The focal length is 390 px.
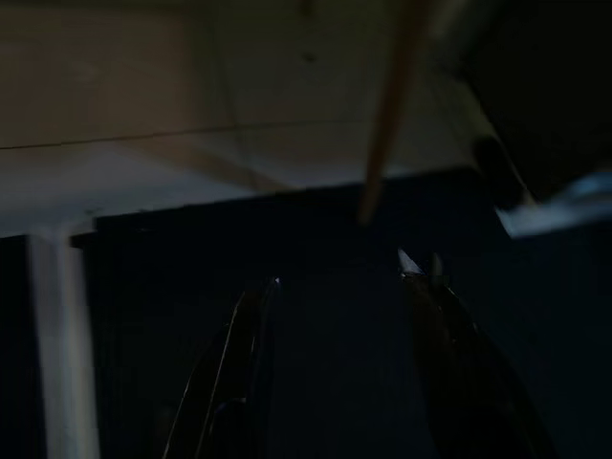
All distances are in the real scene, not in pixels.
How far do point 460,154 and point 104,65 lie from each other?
35.48 inches

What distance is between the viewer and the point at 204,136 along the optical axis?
34.44 inches

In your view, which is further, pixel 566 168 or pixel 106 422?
pixel 566 168

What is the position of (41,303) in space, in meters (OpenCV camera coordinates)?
(-0.459, 0.136, 0.668)

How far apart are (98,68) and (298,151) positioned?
0.496m

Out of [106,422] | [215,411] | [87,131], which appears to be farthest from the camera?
[87,131]

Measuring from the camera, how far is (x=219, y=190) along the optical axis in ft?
2.731

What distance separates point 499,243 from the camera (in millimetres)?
930

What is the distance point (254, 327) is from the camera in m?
0.082

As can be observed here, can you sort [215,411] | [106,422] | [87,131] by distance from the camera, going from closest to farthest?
1. [215,411]
2. [106,422]
3. [87,131]

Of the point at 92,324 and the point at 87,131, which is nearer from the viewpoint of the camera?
the point at 92,324

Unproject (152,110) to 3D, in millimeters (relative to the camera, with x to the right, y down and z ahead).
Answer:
(-347, -259, 872)

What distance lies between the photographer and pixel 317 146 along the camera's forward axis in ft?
3.042

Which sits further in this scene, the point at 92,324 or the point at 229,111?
the point at 229,111

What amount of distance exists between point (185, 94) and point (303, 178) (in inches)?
13.48

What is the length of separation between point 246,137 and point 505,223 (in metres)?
0.667

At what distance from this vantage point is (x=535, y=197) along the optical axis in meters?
1.006

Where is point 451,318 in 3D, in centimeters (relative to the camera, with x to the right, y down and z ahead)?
(3.1, 2.0, 8.3)

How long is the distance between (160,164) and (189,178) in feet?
0.228

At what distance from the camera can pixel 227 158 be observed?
2.837 ft

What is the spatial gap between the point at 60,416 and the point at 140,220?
35.6 cm

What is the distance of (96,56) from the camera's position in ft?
2.928

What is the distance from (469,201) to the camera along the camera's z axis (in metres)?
0.963
